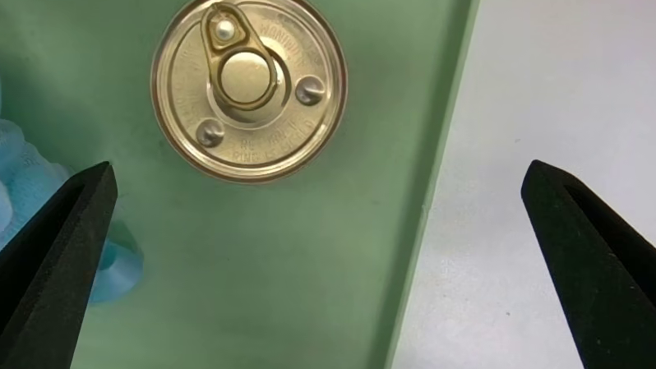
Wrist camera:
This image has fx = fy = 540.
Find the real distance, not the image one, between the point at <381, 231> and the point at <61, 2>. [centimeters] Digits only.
15.9
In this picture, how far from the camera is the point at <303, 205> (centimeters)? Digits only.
21.9
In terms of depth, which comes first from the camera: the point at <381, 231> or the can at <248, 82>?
can at <248, 82>
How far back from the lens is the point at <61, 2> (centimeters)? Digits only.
20.6
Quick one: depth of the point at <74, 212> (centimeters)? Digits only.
9.5
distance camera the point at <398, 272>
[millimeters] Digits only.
223
